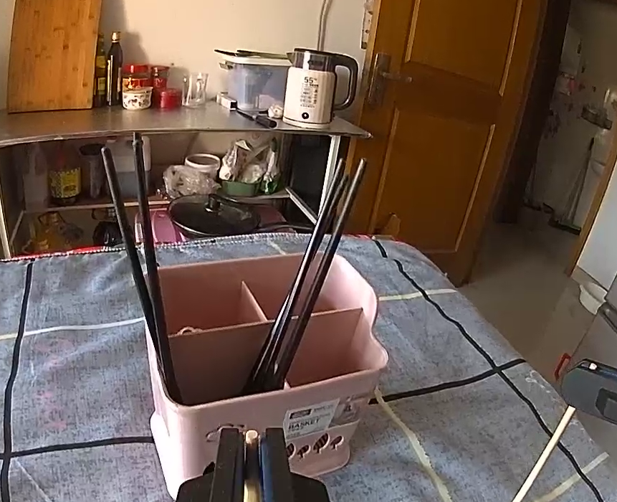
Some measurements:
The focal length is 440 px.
Prompt: At which pixel can you see a pink utensil basket, and how far away, in centimeters?
Response: <213, 366>, 26.4 centimetres

Prompt: Depth of the spot at pixel <549, 15> from the viewer in centimeters? Leave out the unit.
Response: 246.2

